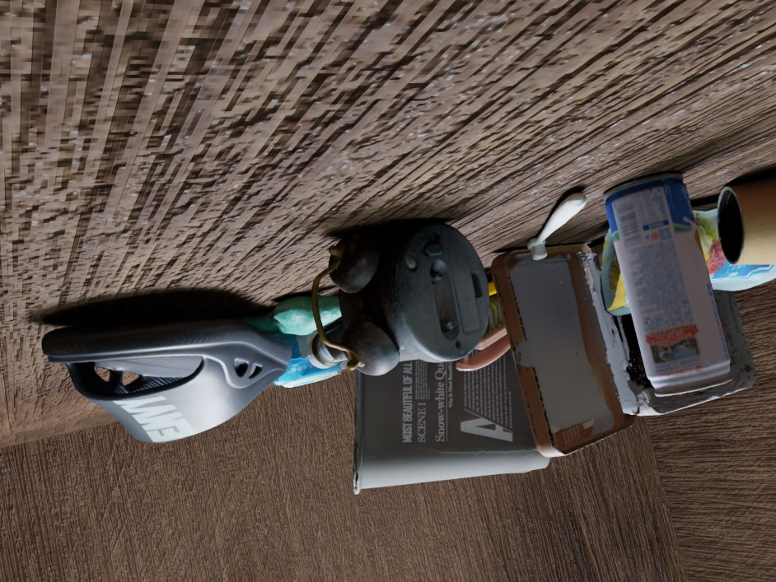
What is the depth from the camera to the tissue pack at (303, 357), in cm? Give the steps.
Opposite edges: (274, 335), (345, 367)
Actual span across the line of sight ≈ 8.8 cm
Apparent span = √((345 − 274)² + (367 − 335)²) = 78 px
Focal length ≈ 760 px
Distance from the camera = focal length × actual span / apparent span = 760 × 8.8 / 78 = 85.7 cm
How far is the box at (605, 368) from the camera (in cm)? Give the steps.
Opposite edges: (513, 357), (735, 301)
Actual span across the line of sight ≈ 21.6 cm
Apparent span = √((735 − 513)² + (357 − 301)²) = 229 px
Distance from the camera = focal length × actual span / apparent span = 760 × 21.6 / 229 = 71.7 cm
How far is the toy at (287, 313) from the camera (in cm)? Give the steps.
Opposite edges: (244, 319), (340, 316)
Actual span across the line of sight ≈ 8.0 cm
Apparent span = √((340 − 244)² + (319 − 316)²) = 96 px
Distance from the camera = focal length × actual span / apparent span = 760 × 8.0 / 96 = 63.3 cm
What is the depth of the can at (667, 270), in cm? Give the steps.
Opposite edges: (640, 178), (695, 391)
Actual span across the line of sight ≈ 14.0 cm
Apparent span = √((695 − 640)² + (391 − 178)²) = 220 px
Distance from the camera = focal length × actual span / apparent span = 760 × 14.0 / 220 = 48.4 cm
